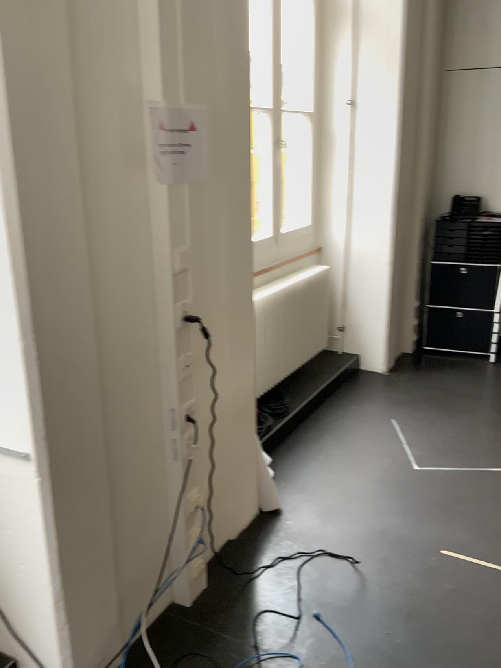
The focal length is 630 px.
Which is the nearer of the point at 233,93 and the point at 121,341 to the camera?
the point at 121,341

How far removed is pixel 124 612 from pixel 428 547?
127 cm

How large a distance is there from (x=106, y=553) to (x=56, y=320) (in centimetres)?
80

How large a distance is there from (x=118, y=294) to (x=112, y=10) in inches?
30.4

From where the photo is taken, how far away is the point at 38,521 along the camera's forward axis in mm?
1692

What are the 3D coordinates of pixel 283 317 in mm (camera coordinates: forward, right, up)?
(3910, 205, 101)

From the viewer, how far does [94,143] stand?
1737mm

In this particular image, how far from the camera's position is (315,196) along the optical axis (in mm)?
4460

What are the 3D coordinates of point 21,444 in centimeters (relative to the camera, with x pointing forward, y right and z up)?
(163, -59, -29)

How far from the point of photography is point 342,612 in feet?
7.41

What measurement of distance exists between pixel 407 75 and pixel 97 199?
318 cm

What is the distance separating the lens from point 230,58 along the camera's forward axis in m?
2.24

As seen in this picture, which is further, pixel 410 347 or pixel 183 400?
pixel 410 347

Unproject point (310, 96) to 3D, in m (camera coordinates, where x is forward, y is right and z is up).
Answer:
(4.24, 0.40, 1.60)

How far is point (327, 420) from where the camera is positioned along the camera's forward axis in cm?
383

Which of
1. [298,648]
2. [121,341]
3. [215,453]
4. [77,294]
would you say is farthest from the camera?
[215,453]

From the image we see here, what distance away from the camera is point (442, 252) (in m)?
4.95

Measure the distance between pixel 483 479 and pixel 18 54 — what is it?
277cm

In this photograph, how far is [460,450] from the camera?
3.46m

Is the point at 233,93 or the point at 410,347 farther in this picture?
the point at 410,347

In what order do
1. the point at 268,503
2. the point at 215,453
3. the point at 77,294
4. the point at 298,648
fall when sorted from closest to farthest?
the point at 77,294 → the point at 298,648 → the point at 215,453 → the point at 268,503

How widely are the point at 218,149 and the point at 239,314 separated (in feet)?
2.14

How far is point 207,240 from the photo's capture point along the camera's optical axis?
7.48 ft
